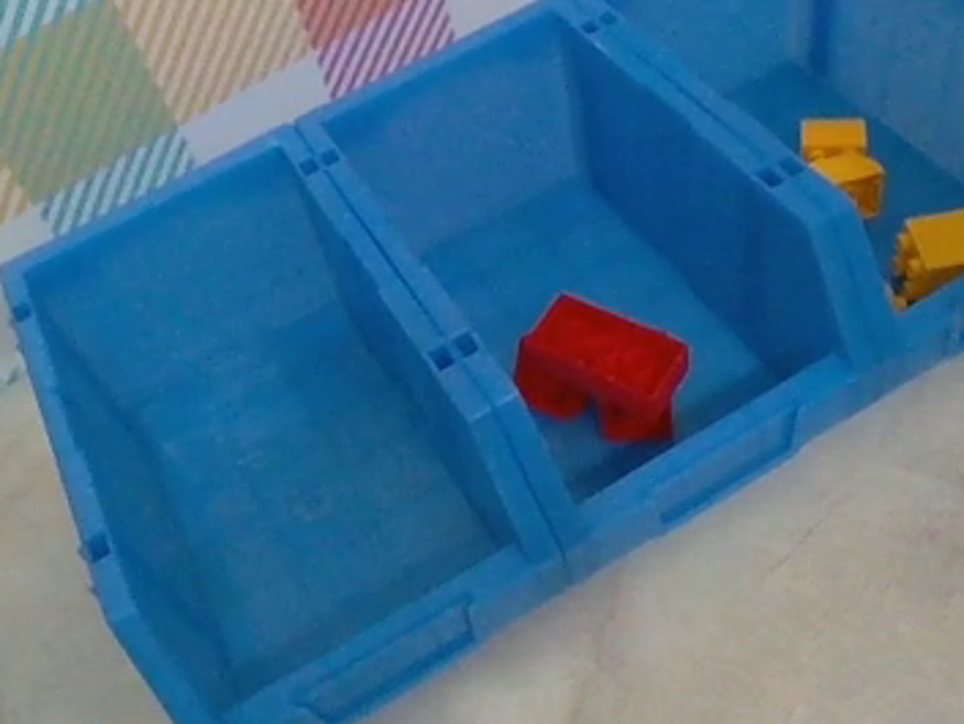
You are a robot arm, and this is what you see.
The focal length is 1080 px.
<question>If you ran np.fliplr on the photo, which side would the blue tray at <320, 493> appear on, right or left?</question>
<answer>right</answer>
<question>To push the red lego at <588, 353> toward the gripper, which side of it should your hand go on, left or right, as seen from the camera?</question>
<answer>right</answer>
